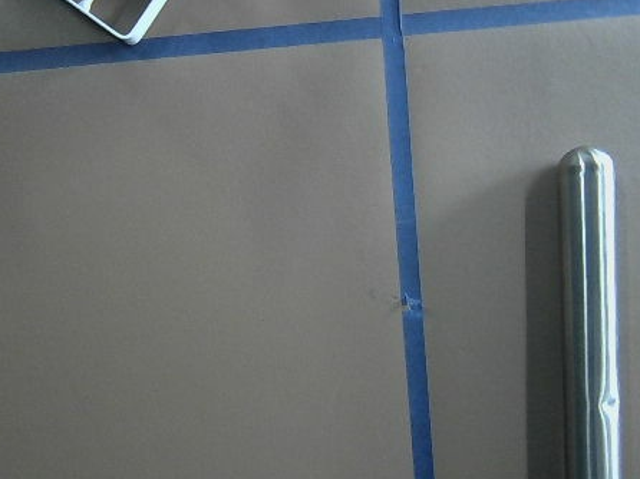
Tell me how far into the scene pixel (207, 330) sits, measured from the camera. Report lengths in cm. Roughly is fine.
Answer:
33 cm.
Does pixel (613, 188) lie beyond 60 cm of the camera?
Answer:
No.
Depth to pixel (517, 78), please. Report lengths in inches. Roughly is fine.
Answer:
13 in.
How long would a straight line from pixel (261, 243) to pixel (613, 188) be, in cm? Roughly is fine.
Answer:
17 cm.
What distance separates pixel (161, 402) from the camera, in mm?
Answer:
327 mm.
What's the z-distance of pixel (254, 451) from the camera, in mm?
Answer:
332 mm.
